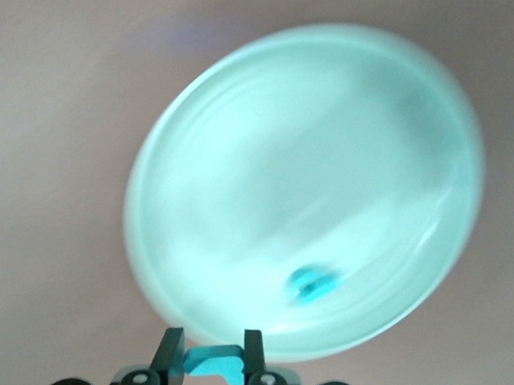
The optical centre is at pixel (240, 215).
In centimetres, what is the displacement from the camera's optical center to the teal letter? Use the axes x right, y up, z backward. (-1.0, -5.8, -15.0)
